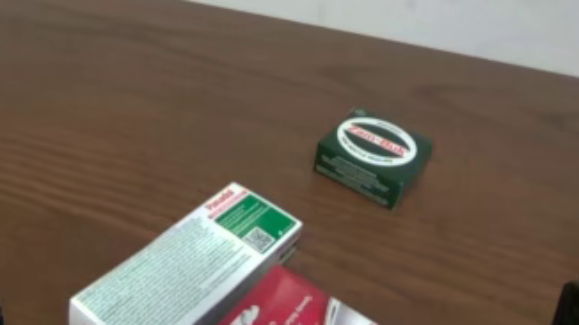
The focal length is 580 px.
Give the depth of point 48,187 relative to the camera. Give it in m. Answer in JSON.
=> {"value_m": 0.358}
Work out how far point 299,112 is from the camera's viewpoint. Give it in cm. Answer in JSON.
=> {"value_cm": 46.8}
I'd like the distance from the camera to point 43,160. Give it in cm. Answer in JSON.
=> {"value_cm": 37.7}
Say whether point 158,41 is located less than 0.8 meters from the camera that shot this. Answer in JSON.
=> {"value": true}
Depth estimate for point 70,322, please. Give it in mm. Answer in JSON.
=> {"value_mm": 272}
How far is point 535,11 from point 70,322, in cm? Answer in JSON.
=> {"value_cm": 50.0}
